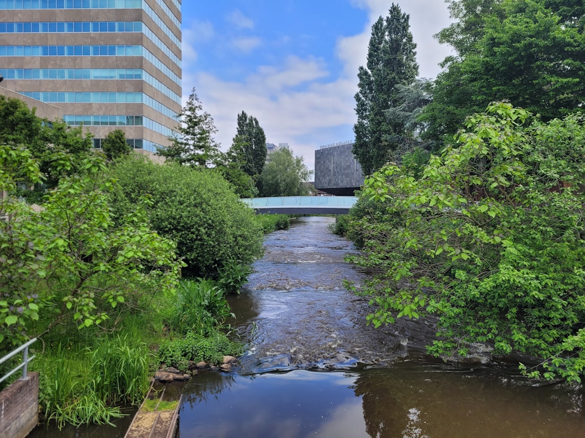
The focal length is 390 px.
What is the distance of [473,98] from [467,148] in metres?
11.6

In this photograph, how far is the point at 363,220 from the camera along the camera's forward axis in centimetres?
1025

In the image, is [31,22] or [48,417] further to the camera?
[31,22]

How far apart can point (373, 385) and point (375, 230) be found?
141 inches

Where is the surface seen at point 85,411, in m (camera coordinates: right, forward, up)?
(-3.00, 5.61, -2.80)

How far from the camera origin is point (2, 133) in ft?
72.4

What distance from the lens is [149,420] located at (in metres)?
5.50

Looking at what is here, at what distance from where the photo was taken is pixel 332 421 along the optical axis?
6.25 metres

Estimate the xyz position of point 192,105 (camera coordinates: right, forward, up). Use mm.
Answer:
(-6234, 24000, 7074)

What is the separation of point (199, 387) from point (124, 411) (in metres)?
1.41

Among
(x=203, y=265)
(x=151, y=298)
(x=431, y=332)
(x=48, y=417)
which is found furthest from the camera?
(x=203, y=265)

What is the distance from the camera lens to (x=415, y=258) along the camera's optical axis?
24.7 feet

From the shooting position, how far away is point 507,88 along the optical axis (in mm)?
15094

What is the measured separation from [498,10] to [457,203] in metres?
19.3

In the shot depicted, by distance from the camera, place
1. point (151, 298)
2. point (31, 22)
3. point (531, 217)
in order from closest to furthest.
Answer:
point (531, 217)
point (151, 298)
point (31, 22)

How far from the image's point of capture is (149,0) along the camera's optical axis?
46.3 meters

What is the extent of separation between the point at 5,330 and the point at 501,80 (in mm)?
17525

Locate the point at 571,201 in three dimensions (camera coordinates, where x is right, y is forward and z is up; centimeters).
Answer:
(451, 625, 28)

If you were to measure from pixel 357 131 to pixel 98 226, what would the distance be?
3241 centimetres

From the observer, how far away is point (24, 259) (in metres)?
5.46

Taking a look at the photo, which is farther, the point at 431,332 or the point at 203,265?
the point at 203,265

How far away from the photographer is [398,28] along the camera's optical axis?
3394cm

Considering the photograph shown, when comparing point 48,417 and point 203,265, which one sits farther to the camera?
point 203,265
